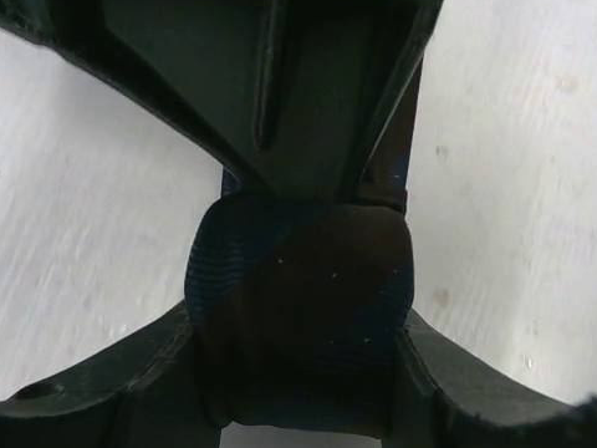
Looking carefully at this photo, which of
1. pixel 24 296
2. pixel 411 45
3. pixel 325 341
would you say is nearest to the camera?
pixel 411 45

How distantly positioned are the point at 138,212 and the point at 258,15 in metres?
0.09

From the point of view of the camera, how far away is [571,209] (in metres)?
0.16

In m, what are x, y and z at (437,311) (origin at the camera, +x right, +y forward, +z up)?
(0.040, 0.154, -0.025)

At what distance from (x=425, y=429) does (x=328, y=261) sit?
0.137 feet

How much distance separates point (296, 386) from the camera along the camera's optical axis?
0.11 metres

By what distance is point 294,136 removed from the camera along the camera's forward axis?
4.28 inches

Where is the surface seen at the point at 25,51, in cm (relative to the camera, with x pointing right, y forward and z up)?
(-8.2, 16.5, 5.2)

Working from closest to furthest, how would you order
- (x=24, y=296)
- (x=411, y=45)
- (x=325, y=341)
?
(x=411, y=45) < (x=325, y=341) < (x=24, y=296)

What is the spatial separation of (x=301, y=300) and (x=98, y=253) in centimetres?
7.6

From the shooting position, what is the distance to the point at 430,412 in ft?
0.23

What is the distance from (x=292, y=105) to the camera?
10.4cm

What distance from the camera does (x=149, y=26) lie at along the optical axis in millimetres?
92

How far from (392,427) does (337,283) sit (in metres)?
0.03

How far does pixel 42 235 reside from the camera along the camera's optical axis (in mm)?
156

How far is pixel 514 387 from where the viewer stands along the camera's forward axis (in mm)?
76

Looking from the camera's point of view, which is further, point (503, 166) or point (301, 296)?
point (503, 166)

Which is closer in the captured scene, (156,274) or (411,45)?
(411,45)

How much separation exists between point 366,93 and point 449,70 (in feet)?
0.25

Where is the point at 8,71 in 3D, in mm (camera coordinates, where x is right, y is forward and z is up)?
(-87, 164, 45)

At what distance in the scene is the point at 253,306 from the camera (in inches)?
4.21

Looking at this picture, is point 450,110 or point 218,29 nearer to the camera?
point 218,29

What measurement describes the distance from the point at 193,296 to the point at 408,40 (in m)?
0.06
